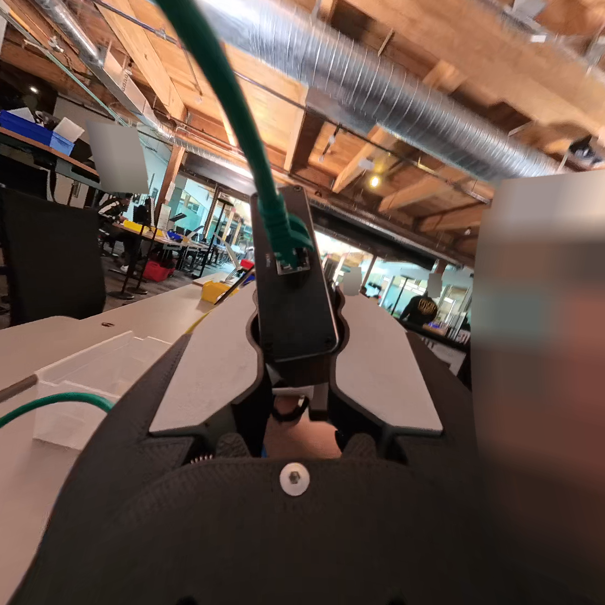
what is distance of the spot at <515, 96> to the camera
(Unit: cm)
195.8 centimetres.
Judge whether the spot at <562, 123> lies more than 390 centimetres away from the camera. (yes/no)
No.
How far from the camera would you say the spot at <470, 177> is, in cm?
342.8 centimetres.
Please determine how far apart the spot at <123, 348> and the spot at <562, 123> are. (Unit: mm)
3258 millimetres.
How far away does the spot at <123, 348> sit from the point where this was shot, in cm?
51.4 centimetres.
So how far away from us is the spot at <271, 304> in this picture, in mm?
98 millimetres.
